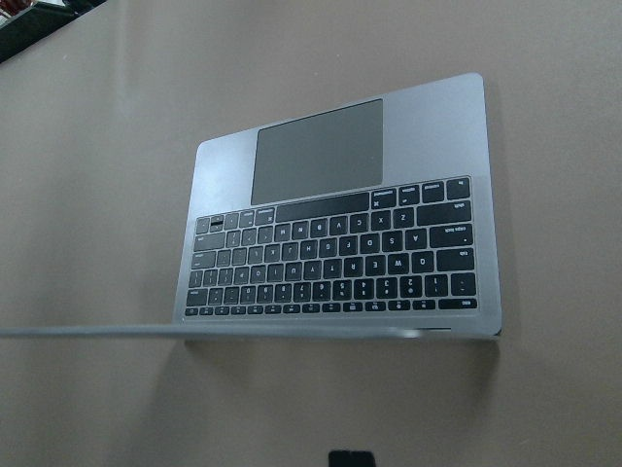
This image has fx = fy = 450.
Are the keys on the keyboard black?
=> Yes, the keys are black.
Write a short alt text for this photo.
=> An open grey laptop seen from above, resting on a plain brownish surface.
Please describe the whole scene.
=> An open grey laptop sits on a plain brownish surface, with its trackpad toward the top of the view and its screen seen edge-on as a thin strip. A dark object is partly visible in the top left corner, and a small dark shape pokes in at the bottom edge.
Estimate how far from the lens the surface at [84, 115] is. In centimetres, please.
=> 66.4 centimetres
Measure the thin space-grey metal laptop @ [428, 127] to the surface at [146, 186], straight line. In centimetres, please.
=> 34.4 centimetres
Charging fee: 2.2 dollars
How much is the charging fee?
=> The charging fee is 2.2 dollars.
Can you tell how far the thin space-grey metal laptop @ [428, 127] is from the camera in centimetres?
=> 37.3 centimetres
